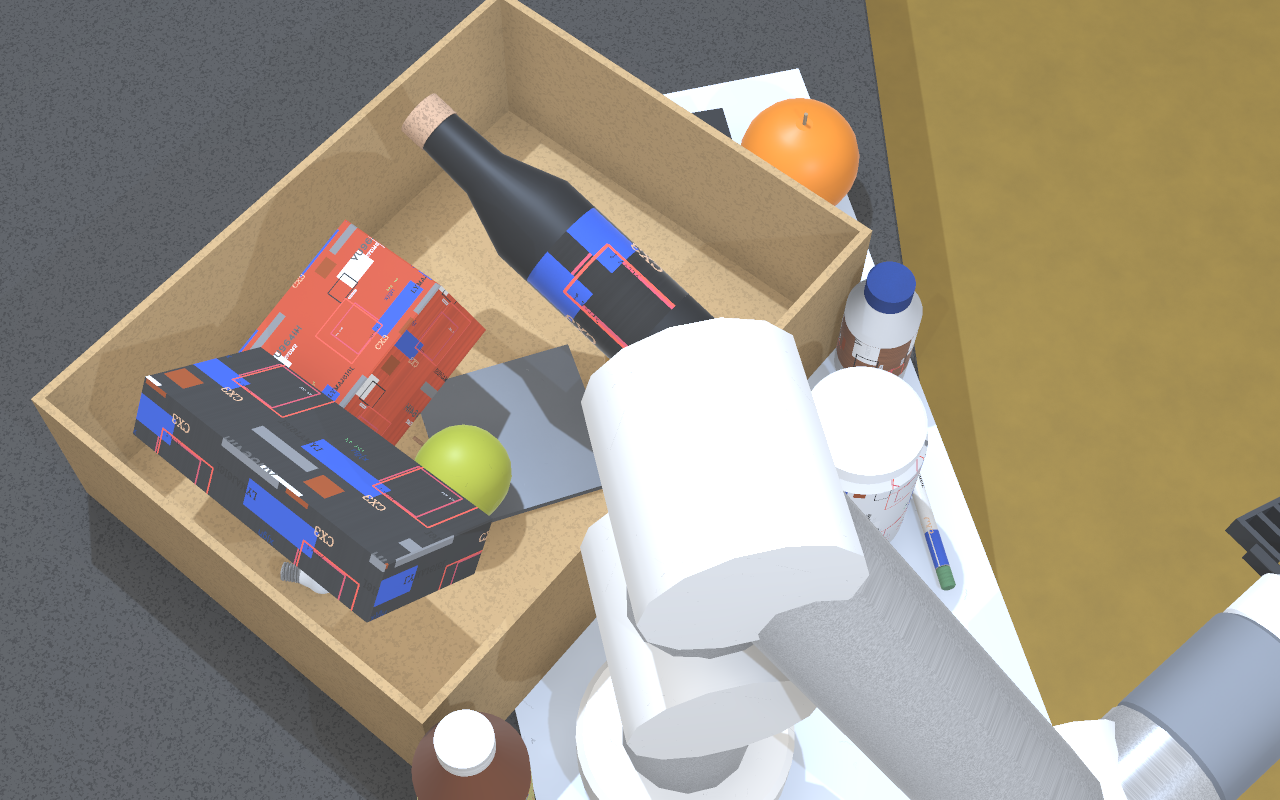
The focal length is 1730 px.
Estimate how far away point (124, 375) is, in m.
1.03
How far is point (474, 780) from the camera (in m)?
0.86
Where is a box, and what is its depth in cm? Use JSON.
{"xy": [312, 480], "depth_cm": 90.5}
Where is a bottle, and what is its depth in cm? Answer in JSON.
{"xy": [880, 321], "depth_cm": 106.2}
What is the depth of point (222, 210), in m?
1.19
